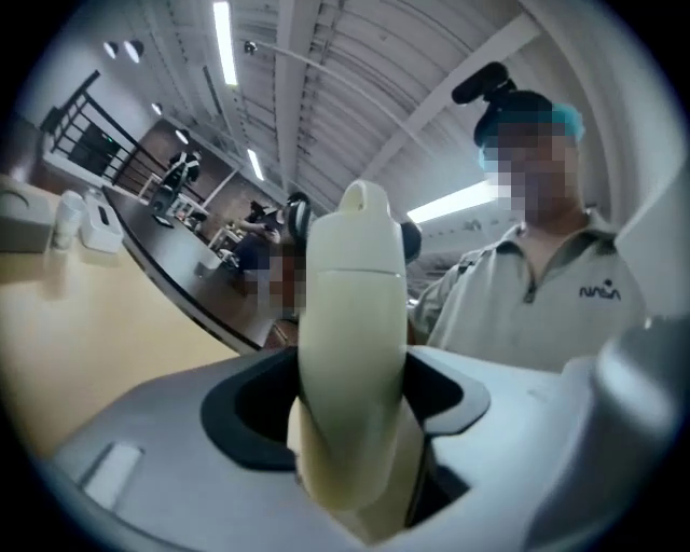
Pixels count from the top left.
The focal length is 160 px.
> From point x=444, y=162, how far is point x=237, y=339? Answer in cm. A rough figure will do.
About 228 cm, straight-line.
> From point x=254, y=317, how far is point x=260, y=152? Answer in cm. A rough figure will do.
About 433 cm, straight-line.
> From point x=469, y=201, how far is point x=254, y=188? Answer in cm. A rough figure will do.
About 492 cm, straight-line.
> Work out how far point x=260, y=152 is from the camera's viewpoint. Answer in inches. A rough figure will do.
Point x=260, y=152 sits about 125 in away.
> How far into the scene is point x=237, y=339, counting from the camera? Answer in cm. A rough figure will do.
It's about 48 cm away.
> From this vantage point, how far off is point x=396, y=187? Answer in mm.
Estimated at 2272 mm.
